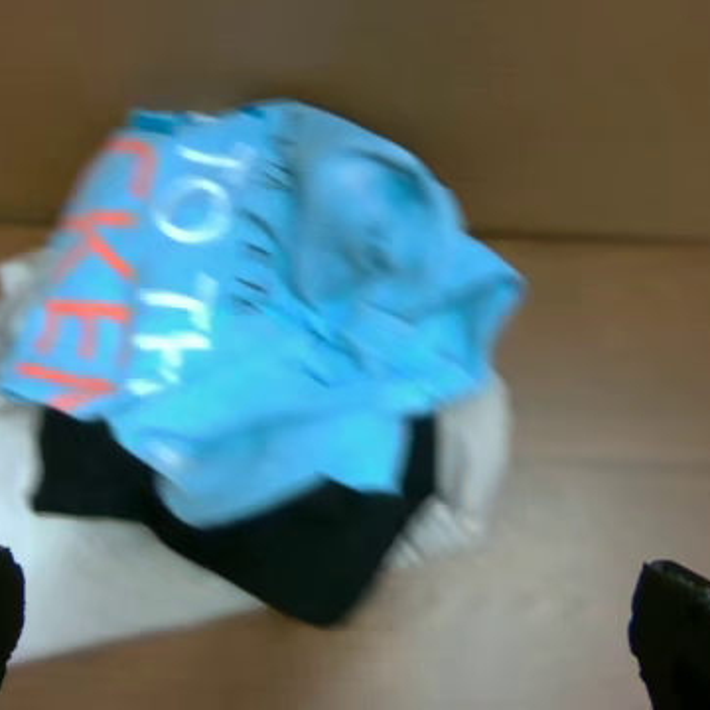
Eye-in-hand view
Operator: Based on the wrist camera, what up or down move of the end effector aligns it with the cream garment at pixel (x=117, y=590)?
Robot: down: 19.2cm
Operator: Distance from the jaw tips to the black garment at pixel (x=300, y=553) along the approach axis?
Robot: 17.7cm
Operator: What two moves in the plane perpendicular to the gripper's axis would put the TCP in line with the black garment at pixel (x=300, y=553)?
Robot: left: 1.5cm / down: 16.0cm
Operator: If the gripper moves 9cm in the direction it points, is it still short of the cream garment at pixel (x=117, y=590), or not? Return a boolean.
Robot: true
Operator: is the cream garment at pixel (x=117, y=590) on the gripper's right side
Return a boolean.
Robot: false
